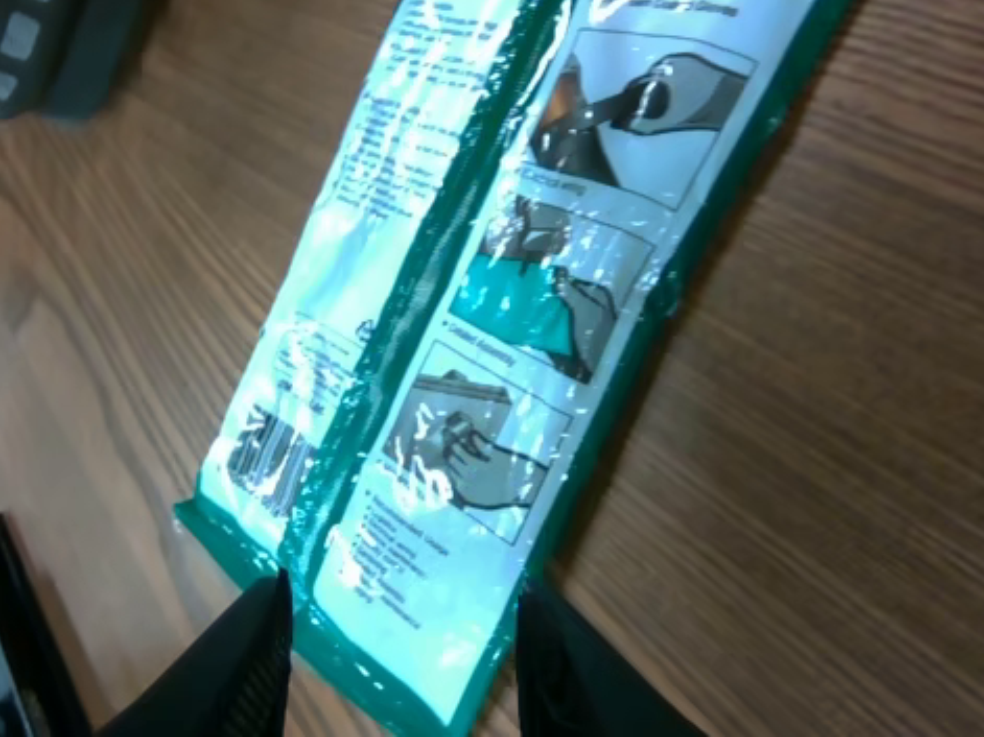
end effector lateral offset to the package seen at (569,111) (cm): right by 4.4
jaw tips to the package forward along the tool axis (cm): 12.3
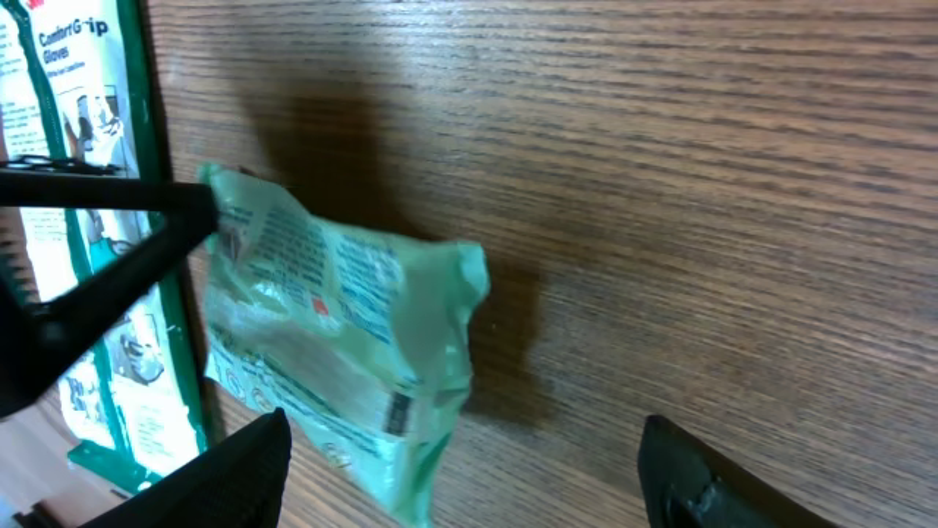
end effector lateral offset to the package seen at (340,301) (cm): left by 3.3
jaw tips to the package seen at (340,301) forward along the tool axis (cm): 4.0
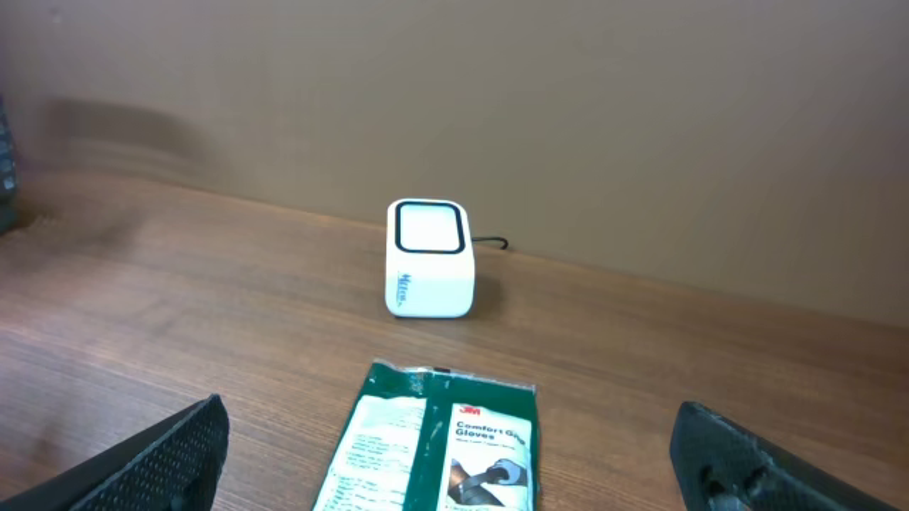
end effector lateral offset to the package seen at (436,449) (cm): left by 1.0
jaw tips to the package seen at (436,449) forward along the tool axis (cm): 15.3
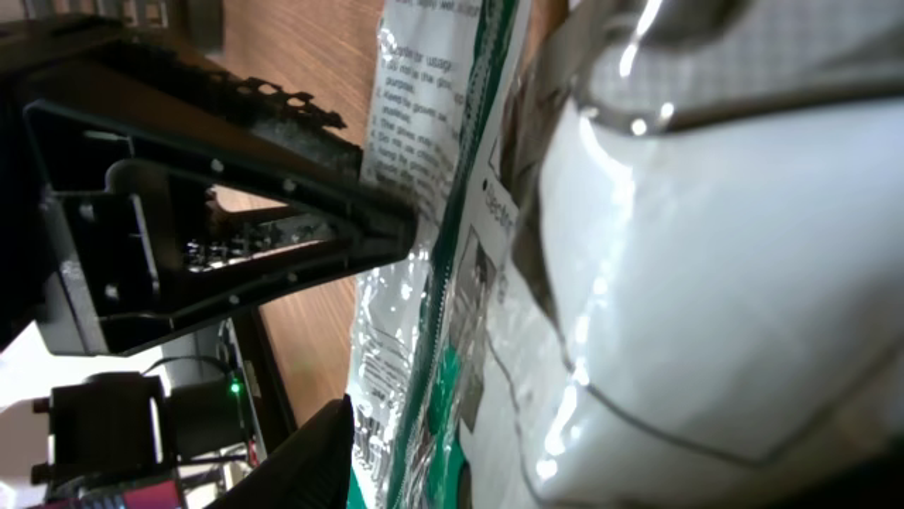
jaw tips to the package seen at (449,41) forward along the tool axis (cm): 3.8
